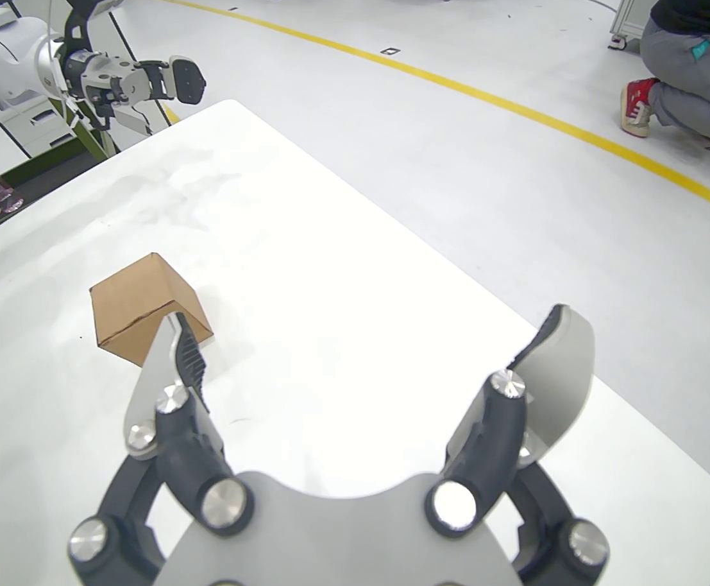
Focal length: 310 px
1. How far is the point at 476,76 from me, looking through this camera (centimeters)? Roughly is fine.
189 centimeters
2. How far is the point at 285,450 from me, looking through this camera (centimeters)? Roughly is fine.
29 centimeters
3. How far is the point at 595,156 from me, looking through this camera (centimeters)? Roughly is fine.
137 centimeters
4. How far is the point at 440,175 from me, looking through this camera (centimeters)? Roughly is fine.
140 centimeters
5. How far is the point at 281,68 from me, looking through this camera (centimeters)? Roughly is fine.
216 centimeters
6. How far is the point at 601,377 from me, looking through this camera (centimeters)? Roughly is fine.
86 centimeters
